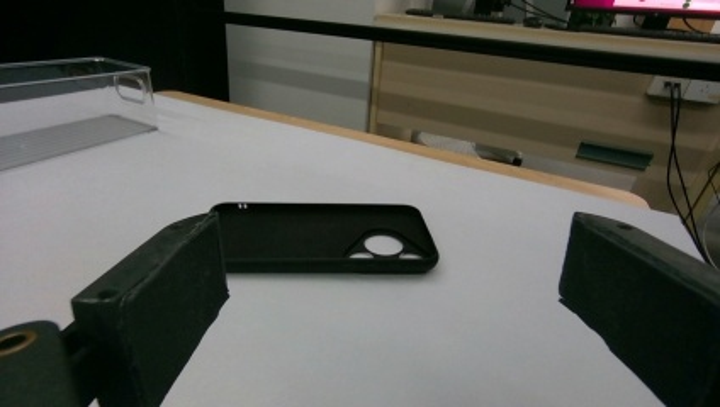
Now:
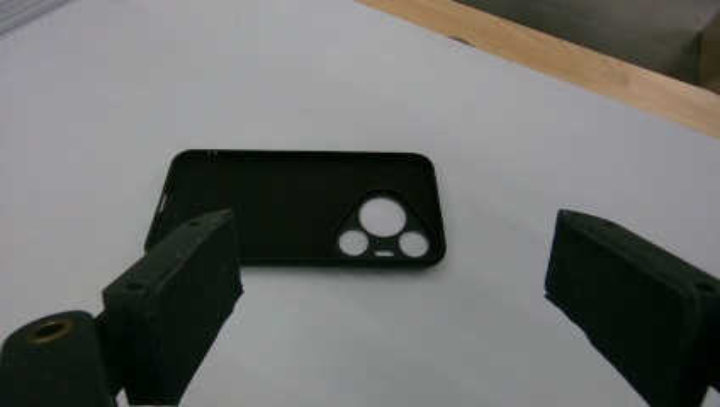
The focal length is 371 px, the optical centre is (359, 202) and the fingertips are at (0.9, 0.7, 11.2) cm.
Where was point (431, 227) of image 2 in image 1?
[424, 248]
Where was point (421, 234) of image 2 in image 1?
[417, 254]
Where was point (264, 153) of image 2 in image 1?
[285, 205]
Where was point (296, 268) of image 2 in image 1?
[312, 275]
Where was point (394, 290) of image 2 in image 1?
[399, 288]
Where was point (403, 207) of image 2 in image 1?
[400, 240]
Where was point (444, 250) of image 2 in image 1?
[437, 256]
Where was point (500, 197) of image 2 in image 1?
[479, 235]
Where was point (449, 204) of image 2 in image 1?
[438, 238]
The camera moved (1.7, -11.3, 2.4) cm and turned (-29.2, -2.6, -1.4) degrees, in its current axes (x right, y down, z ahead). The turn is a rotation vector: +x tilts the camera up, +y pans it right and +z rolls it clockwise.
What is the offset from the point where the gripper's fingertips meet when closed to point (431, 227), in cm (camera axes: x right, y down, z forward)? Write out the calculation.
In image 1: (424, 248)
Lens distortion: small
Corrected for the turn = (424, 248) rotated by (29.2, 2.6, 1.4) degrees = (448, 53)
Disparity in y = 53 - 227 = -174 px
Pixels from centre = 53 - 202 = -149 px
Depth = (focal length · move down - pixels from centre · move ahead) / disparity = (371 · (-11.3) - (-149) · 2.4) / (-174) = (-4192.3 - (-357.6)) / (-174) = -3834.7 / (-174) = 22.0 cm
Right of the camera = (x - centre x) · depth / focal length = (431 - 359) · 22.0 / 371 = 4.3 cm
Down from the camera = (y - centre y) · depth / focal length = (227 - 202) · 22.0 / 371 = 1.5 cm
From the fingertips = (right, down, depth) - fingertips = (4.3, 1.5, 22.0) - (0.9, 0.7, 11.2) = (3.4, 0.8, 10.8) cm
Between the fingers? no
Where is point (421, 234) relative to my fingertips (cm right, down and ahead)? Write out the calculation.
In image 1: (417, 254)
Lens distortion: small
Corrected for the turn = (417, 254) rotated by (29.2, 2.6, 1.4) degrees = (440, 59)
Disparity in y = 59 - 234 = -175 px
Pixels from centre = 59 - 202 = -143 px
Depth = (focal length · move down - pixels from centre · move ahead) / disparity = (371 · (-11.3) - (-143) · 2.4) / (-175) = (-4192.3 - (-343.2)) / (-175) = -3849.1 / (-175) = 22.0 cm
Right of the camera = (x - centre x) · depth / focal length = (421 - 359) · 22.0 / 371 = 3.7 cm
Down from the camera = (y - centre y) · depth / focal length = (234 - 202) · 22.0 / 371 = 1.9 cm
From the fingertips = (right, down, depth) - fingertips = (3.7, 1.9, 22.0) - (0.9, 0.7, 11.2) = (2.8, 1.2, 10.8) cm
Between the fingers? no
